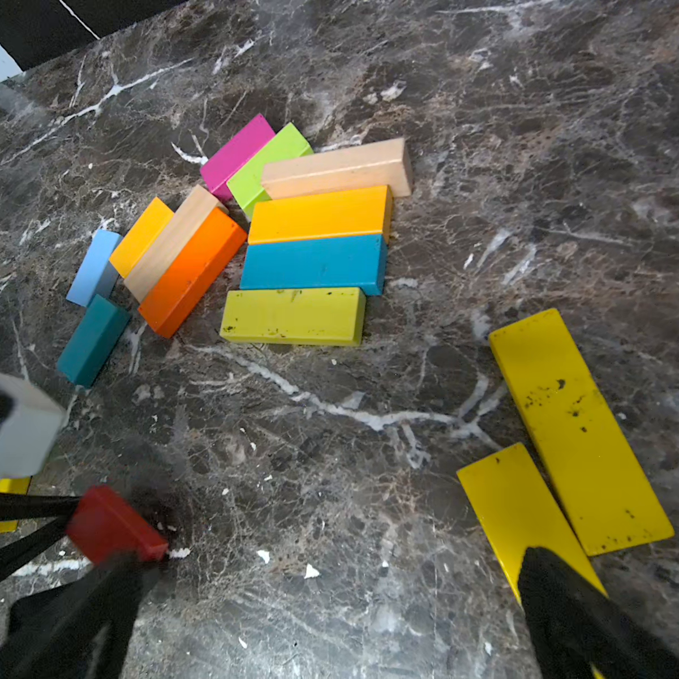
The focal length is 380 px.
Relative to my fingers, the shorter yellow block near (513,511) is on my right.
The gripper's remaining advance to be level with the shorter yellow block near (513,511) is 0.050m.
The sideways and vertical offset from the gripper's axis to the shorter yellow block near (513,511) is 0.076m to the right and 0.037m down.
